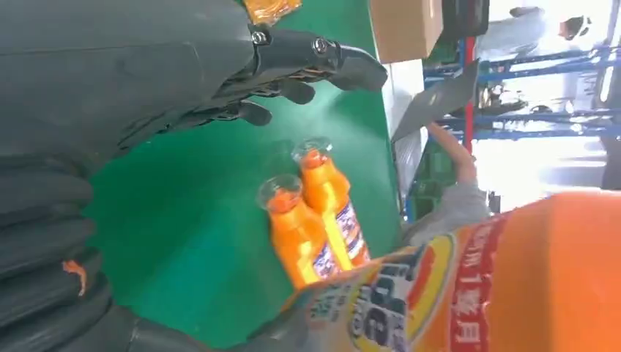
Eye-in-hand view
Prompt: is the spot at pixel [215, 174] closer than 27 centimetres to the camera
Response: No.

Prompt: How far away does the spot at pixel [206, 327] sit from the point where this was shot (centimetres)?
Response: Around 34.2 centimetres.

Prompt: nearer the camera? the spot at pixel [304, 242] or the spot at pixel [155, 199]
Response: The spot at pixel [155, 199].

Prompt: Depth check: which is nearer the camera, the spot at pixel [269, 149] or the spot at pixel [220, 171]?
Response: The spot at pixel [220, 171].

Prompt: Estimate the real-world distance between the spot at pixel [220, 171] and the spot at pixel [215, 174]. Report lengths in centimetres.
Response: Around 0.9 centimetres.

